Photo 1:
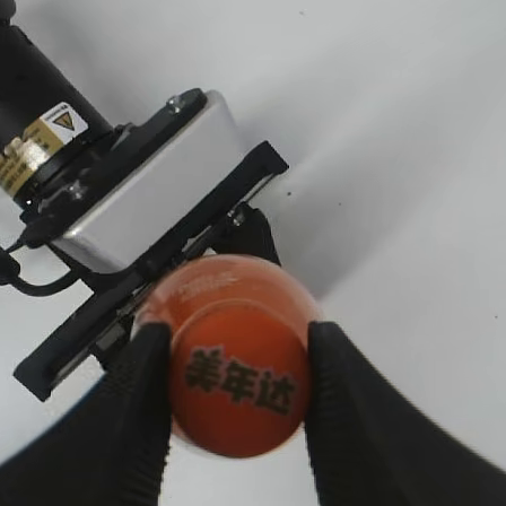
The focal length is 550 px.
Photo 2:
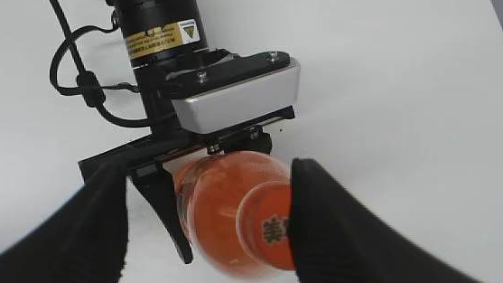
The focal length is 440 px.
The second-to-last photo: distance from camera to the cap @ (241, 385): 10.7 centimetres
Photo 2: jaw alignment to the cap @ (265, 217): 1.8 centimetres right; 2.2 centimetres down
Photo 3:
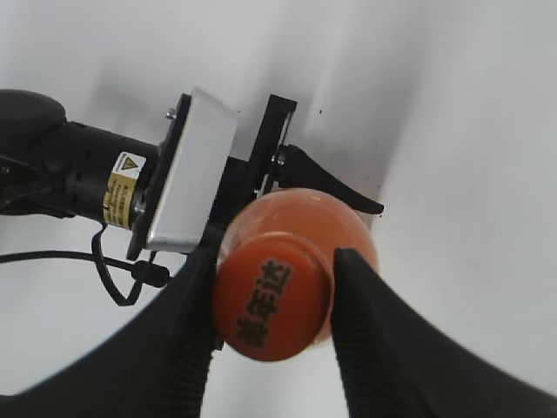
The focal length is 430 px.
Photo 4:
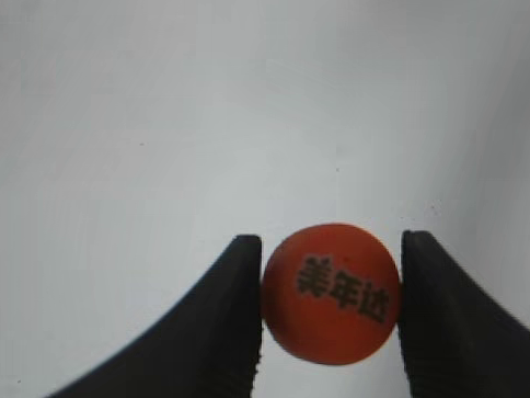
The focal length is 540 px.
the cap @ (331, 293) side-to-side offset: 0.1 centimetres left
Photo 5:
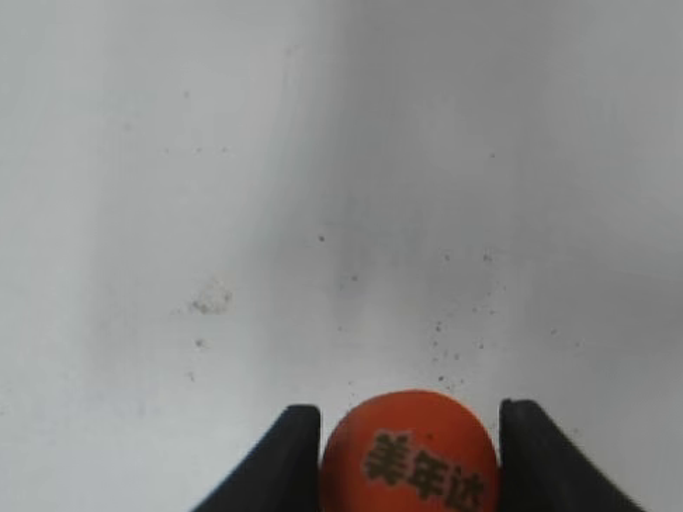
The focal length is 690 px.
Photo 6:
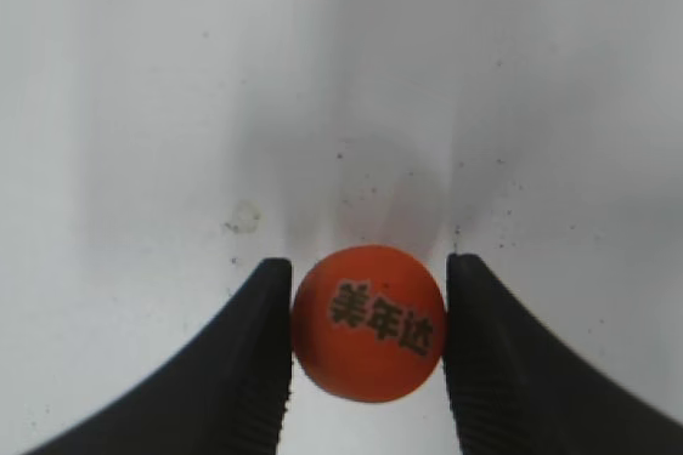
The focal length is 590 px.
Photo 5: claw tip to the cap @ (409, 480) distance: 1.8 centimetres
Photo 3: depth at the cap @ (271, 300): 10.5 centimetres
